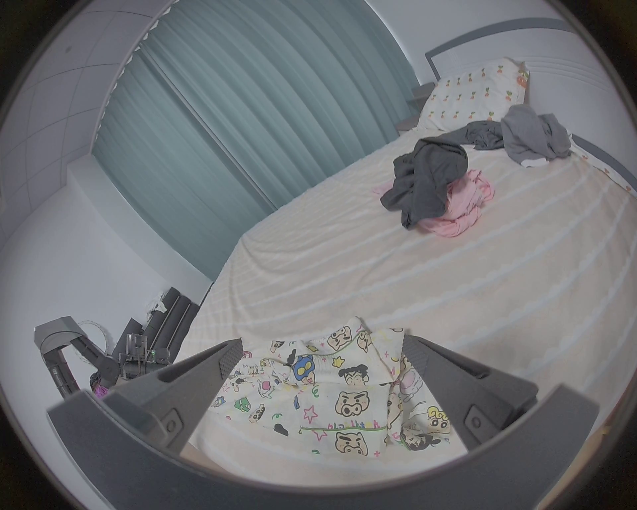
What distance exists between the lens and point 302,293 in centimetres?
47.0

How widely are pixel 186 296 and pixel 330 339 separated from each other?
2.481m

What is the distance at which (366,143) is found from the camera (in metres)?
1.258

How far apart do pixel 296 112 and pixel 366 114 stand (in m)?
0.553

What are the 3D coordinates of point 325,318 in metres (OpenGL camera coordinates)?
(0.016, -0.139, -0.367)

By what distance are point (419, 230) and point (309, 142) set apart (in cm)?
129.3

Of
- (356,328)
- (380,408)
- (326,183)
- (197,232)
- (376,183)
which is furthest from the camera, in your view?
(197,232)

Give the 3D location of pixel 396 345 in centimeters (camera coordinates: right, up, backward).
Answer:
(11.7, -13.3, -22.4)

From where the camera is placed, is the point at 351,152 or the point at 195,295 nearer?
the point at 351,152

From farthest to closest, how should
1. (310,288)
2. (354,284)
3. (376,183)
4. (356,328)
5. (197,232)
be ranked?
(197,232), (376,183), (310,288), (354,284), (356,328)

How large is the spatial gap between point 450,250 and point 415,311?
145 mm

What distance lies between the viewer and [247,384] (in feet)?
1.064

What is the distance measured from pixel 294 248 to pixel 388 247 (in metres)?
0.398

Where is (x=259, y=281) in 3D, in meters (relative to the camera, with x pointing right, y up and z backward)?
(-0.236, -0.107, -0.672)

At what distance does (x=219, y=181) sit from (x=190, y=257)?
129.1 cm

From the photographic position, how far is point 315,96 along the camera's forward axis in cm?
102.8

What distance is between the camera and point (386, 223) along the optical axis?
0.461 metres

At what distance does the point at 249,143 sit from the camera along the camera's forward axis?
1.261 meters

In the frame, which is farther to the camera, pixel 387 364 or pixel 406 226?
pixel 406 226

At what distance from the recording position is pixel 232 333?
52.5 centimetres

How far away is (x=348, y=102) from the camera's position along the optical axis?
105.2cm

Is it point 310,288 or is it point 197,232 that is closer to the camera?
point 310,288

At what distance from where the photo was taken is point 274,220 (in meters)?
1.209
